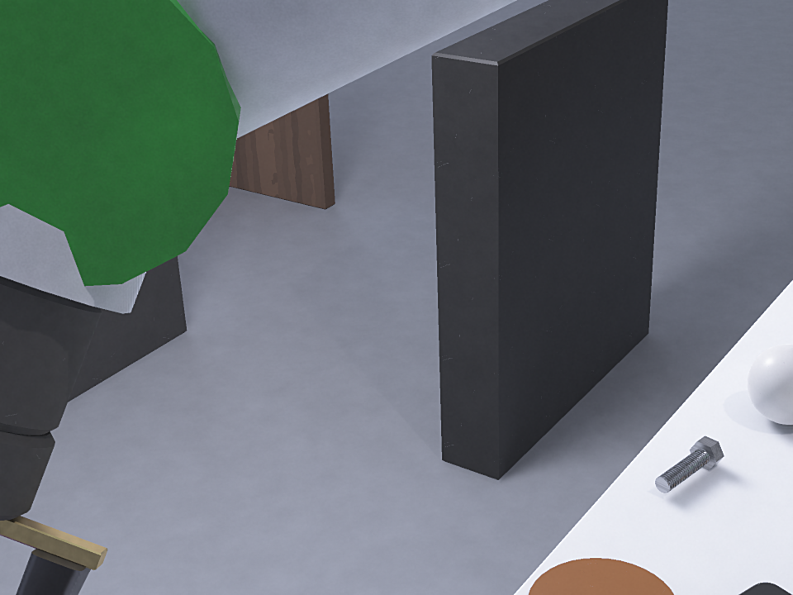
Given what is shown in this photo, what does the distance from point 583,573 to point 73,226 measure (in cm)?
46.7

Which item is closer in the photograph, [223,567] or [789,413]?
[789,413]

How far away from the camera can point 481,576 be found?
75.28 inches

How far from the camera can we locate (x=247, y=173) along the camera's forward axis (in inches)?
130.57

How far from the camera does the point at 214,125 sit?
373mm

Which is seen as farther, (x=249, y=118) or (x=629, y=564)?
(x=629, y=564)

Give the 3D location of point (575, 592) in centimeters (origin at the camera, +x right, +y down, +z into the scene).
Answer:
(10.5, 17.3, 74.2)

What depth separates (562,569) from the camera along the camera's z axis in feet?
2.50

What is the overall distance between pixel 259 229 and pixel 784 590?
8.117ft

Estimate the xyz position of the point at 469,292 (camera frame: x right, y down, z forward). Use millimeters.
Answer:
(115, -8, 2001)

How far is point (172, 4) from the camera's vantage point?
356 millimetres

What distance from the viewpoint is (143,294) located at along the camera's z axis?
2513 mm

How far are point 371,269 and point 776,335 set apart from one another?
190.8cm

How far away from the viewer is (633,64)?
2193 millimetres

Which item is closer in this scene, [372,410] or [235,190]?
[372,410]

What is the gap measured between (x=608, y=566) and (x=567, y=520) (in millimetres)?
1289

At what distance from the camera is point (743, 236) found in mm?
2970
